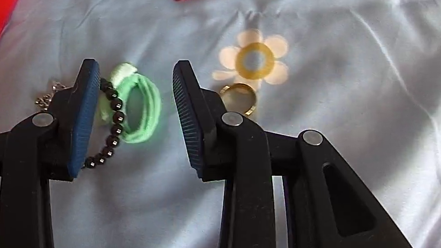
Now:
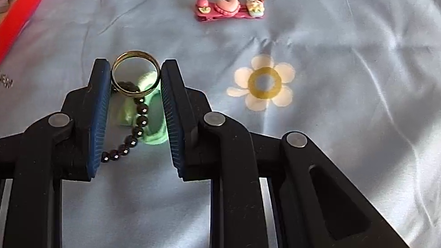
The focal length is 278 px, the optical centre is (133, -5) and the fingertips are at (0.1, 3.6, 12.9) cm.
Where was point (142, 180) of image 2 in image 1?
[127, 182]
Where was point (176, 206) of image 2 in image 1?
[165, 209]
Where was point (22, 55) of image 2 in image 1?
[3, 61]
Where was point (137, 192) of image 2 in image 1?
[122, 195]
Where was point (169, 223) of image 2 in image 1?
[159, 229]
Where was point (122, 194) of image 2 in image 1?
[108, 197]
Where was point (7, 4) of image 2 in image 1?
out of view
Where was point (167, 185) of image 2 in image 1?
[154, 187]
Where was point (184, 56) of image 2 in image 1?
[164, 41]
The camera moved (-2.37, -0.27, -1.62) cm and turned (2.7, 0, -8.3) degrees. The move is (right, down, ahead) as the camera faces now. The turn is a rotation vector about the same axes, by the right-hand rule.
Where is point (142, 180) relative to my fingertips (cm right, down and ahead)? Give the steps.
In image 1: (127, 182)
Lens distortion: too large to triangulate
Estimated depth ≈ 13.9 cm
Right of the camera ≈ 0.6 cm
Down from the camera ≈ 11.0 cm
Offset = (right, down, depth) − fingertips = (0.6, 11.0, 13.9) − (0.1, 3.6, 12.9) = (0.5, 7.4, 1.0) cm
If I closed now, would that point be between the fingertips? no
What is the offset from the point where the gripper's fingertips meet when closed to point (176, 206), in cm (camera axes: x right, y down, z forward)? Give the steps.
In image 1: (165, 209)
Lens distortion: too large to triangulate
Estimated depth ≈ 12.1 cm
Right of the camera ≈ 2.4 cm
Down from the camera ≈ 11.8 cm
Offset = (right, down, depth) − fingertips = (2.4, 11.8, 12.1) − (0.1, 3.6, 12.9) = (2.3, 8.2, -0.8) cm
If I closed now, would that point be between the fingertips? no
